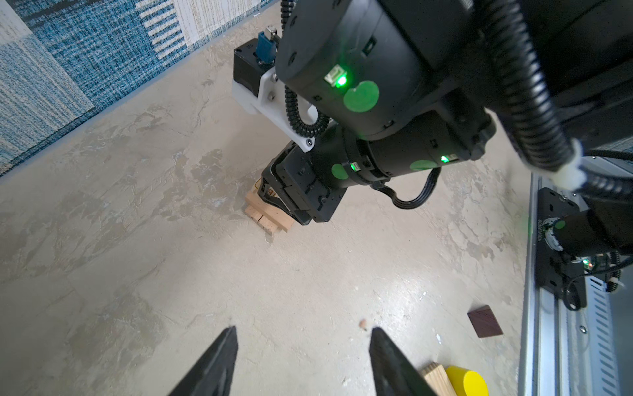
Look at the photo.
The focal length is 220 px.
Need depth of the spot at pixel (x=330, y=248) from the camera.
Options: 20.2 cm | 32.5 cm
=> 32.5 cm
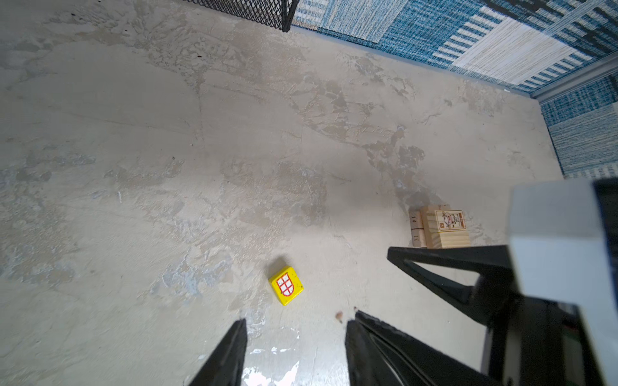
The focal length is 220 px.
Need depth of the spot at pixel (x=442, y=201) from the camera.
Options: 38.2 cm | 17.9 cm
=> 38.2 cm
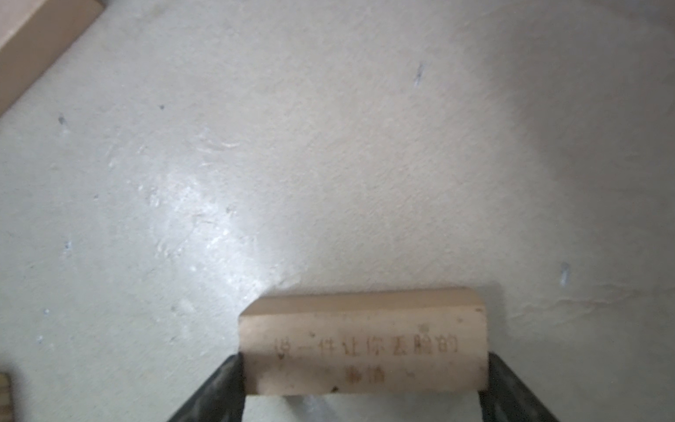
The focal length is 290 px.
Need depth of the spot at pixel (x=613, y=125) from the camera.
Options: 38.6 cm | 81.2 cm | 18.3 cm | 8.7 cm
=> 8.7 cm
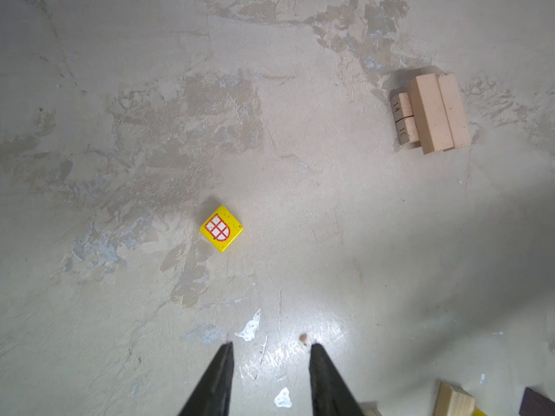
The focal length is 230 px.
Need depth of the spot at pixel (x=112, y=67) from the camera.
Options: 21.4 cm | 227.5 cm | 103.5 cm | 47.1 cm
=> 21.4 cm
